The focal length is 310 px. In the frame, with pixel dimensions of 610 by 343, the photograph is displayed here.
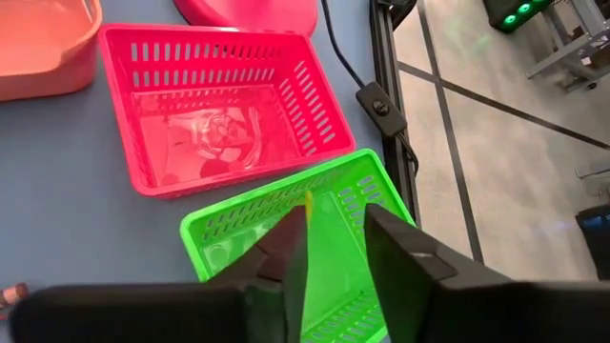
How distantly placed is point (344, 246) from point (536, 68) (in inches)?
119.13

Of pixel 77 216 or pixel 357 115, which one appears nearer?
pixel 77 216

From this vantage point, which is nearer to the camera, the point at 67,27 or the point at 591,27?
the point at 67,27

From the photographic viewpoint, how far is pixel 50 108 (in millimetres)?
208

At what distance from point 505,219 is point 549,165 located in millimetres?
813

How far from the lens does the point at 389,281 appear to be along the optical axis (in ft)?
0.26

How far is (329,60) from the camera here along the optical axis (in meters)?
0.35

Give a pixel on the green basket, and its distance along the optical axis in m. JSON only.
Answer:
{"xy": [334, 252], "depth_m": 0.255}

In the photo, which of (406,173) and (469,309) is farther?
(406,173)

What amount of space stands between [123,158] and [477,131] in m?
2.14

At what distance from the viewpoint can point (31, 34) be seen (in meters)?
0.22

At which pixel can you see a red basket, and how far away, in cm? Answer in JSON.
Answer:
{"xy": [220, 106], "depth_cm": 26.2}

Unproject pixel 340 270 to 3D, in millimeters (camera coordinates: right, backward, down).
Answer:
(30, -251, 81)

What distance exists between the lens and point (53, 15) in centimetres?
23.0

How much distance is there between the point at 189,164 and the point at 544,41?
3.85 meters

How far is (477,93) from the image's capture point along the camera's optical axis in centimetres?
212.2

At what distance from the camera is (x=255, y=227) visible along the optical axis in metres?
0.23

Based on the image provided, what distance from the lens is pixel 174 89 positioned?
0.811ft

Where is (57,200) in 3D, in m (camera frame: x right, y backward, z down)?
(-0.152, -0.190, 0.019)
